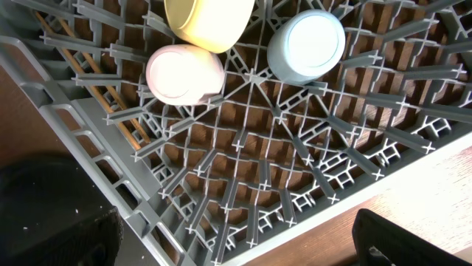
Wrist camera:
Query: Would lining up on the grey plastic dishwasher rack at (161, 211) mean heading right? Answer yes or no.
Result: No.
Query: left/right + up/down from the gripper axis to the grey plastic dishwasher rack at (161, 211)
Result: Left by 10.3 cm; down by 16.8 cm.
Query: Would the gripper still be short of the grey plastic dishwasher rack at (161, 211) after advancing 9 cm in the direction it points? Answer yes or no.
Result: Yes.
